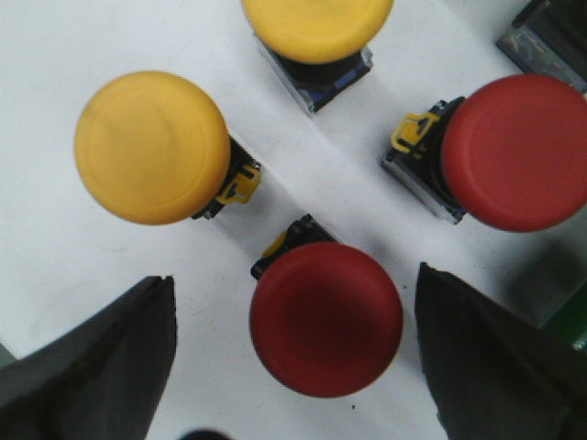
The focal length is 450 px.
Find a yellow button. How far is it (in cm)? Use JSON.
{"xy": [153, 148], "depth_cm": 10.9}
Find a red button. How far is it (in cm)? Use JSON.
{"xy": [327, 319], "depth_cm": 11.1}
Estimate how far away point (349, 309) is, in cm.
11.1
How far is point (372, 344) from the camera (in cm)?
11.1
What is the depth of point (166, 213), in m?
0.111
